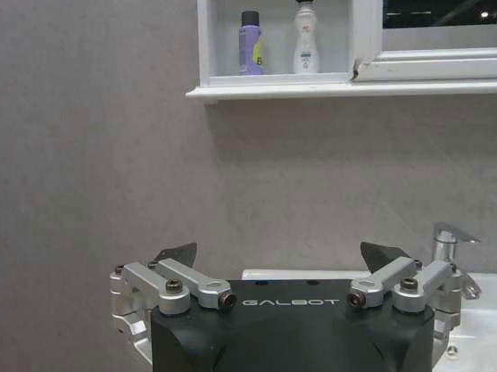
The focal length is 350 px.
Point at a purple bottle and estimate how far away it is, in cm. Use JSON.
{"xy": [251, 32], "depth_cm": 65.2}
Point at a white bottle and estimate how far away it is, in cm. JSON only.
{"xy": [306, 57], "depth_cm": 65.7}
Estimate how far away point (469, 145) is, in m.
0.697
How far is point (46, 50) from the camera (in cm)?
79.2
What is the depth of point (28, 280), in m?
0.871
